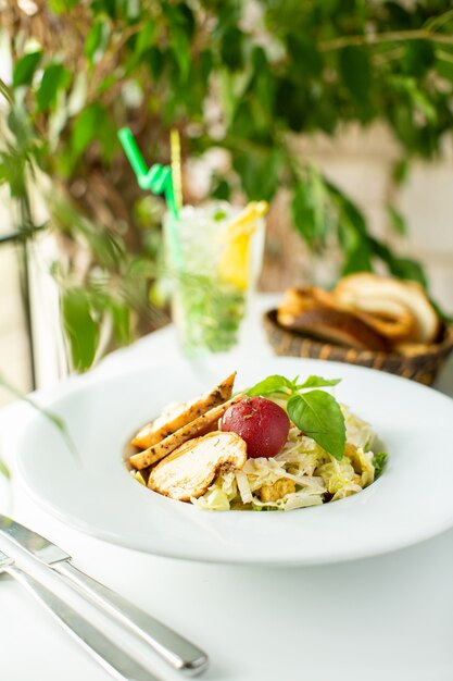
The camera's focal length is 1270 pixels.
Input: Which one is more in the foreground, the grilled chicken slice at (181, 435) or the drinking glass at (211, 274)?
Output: the grilled chicken slice
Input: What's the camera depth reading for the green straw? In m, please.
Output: around 1.024 meters
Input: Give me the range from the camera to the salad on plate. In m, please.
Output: around 0.771 meters
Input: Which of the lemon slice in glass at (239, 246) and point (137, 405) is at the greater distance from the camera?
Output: the lemon slice in glass at (239, 246)
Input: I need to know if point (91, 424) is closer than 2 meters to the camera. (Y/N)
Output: Y
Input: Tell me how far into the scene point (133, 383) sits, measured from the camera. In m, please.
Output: around 0.916 meters
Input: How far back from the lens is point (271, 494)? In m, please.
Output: around 0.753 meters
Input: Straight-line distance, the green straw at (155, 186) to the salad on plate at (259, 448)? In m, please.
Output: around 0.325 meters
